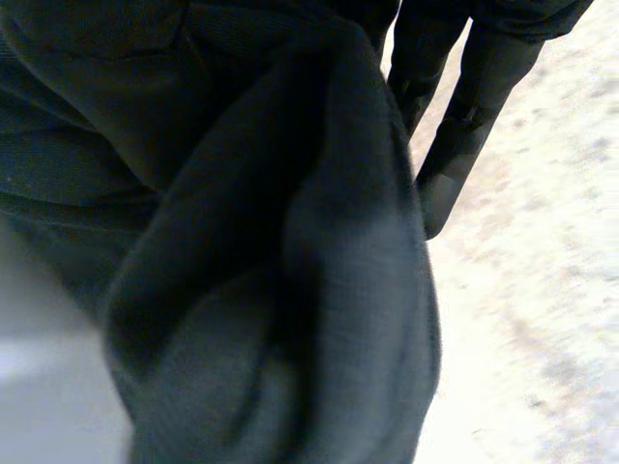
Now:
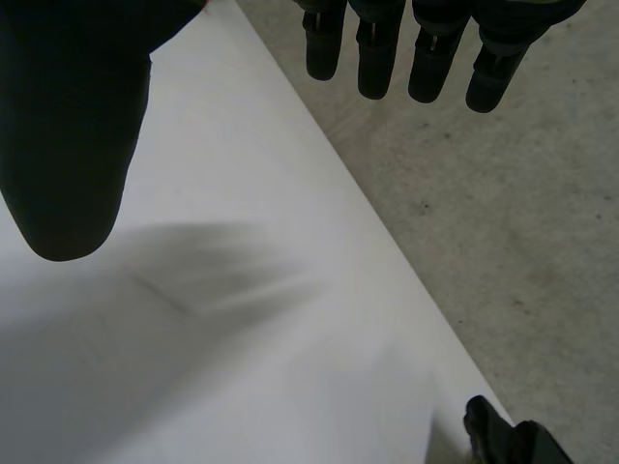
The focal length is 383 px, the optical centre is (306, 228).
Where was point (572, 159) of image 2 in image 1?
[566, 241]
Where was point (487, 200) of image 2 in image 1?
[485, 289]
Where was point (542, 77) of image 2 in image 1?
[520, 159]
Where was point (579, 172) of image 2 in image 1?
[577, 254]
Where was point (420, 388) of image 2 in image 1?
out of view
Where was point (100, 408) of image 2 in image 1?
out of view
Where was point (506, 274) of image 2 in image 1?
[519, 370]
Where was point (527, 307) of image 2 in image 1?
[549, 408]
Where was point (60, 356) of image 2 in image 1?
out of view
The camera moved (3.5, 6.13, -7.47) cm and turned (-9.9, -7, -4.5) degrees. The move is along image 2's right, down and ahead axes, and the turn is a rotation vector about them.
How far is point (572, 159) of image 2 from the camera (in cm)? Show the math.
In image 1: (566, 241)
Lens distortion: small
With the camera's turn undone = (566, 241) rotated by (9.9, 7, 4.5) degrees = (643, 197)
Shift in x = 643 - 572 = 71 px
Pixels from centre = 643 - 306 = 337 px
Depth = (focal length * move right - pixels from centre * move ahead) / shift = (383 * 3.5 - 337 * (-7.47)) / 71 = (1340.5 - (-2517.39)) / 71 = 3857.89 / 71 = 54.3 cm
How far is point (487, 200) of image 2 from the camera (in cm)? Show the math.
In image 1: (485, 289)
Lens distortion: small
With the camera's turn undone = (485, 289) rotated by (9.9, 7, 4.5) degrees = (539, 241)
Shift in x = 539 - 487 = 52 px
Pixels from centre = 539 - 306 = 233 px
Depth = (focal length * move right - pixels from centre * move ahead) / shift = (383 * 3.5 - 233 * (-7.47)) / 52 = (1340.5 - (-1740.51)) / 52 = 3081.01 / 52 = 59.3 cm
